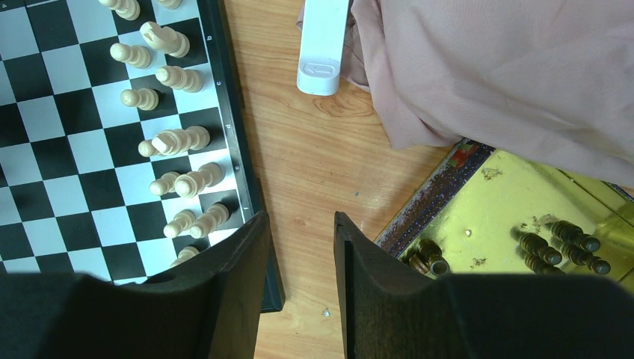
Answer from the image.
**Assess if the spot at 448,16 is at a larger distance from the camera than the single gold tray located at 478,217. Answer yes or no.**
No.

